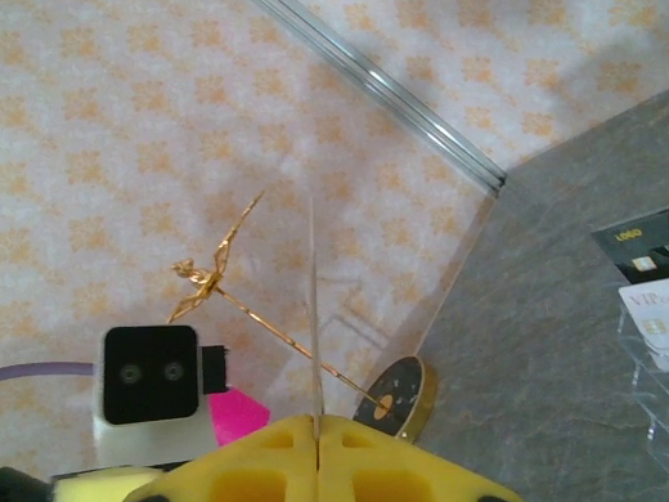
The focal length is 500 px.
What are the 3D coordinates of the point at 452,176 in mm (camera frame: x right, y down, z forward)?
(205, -129, 886)

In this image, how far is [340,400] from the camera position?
2.466 ft

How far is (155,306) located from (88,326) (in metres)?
0.088

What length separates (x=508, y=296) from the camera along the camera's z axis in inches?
23.51

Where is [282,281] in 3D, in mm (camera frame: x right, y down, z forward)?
(-79, 46, 755)

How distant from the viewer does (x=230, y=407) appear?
0.589 metres

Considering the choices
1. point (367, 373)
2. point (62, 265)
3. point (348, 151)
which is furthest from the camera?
point (348, 151)

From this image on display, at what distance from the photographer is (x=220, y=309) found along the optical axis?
28.10 inches

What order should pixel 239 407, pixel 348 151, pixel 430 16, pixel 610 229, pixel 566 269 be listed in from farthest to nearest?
pixel 348 151 → pixel 430 16 → pixel 239 407 → pixel 566 269 → pixel 610 229

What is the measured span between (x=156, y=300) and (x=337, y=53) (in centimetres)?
49.0

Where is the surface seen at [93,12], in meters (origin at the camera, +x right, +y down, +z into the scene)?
(-0.357, -0.353, 0.729)

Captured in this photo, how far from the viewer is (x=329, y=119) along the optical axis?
2.715ft

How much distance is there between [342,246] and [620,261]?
0.512 meters

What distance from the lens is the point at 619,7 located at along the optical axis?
1.834ft

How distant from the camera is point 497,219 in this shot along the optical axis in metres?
0.758

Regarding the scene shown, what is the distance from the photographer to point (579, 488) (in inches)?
14.00

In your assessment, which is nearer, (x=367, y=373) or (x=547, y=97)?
(x=547, y=97)

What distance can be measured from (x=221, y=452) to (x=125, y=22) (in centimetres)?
82.1

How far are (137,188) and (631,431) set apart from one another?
64.0 centimetres

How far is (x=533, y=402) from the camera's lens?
0.450m

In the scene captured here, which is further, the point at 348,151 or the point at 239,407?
the point at 348,151

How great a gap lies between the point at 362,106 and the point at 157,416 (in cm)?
72.2

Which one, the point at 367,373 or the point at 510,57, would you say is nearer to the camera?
the point at 510,57
